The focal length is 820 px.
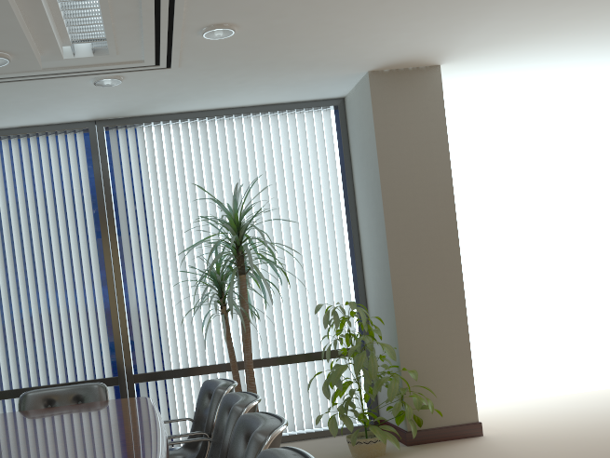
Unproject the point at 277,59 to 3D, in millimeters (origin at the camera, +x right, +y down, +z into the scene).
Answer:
(-202, -1221, 6110)

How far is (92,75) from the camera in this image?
583cm

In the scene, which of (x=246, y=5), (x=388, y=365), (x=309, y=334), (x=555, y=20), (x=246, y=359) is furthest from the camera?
(x=309, y=334)

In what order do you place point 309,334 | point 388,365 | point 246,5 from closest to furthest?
point 246,5, point 388,365, point 309,334

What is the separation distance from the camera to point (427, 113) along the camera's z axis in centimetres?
687

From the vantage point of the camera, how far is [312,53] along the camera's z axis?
20.0ft

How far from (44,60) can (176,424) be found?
3538 millimetres

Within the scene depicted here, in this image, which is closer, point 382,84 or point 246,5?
point 246,5

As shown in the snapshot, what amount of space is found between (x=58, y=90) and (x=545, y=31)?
3616 mm

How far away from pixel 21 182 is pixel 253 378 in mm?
2709

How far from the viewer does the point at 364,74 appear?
6884 mm

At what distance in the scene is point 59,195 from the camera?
7.21 m

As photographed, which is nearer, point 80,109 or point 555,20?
point 555,20

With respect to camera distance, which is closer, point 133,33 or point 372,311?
point 133,33

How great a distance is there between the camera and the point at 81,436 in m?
4.05

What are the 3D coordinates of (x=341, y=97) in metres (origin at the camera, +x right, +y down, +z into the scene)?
(0.32, -1.18, 7.61)

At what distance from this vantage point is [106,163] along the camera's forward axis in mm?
7208

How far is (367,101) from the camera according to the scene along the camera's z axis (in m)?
6.91

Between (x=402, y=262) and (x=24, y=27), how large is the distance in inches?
139

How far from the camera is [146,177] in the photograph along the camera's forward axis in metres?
7.36

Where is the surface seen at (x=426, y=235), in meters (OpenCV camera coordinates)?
(0.98, 0.06, 6.78)

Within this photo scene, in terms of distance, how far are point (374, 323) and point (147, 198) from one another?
232 centimetres

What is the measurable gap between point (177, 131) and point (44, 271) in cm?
173
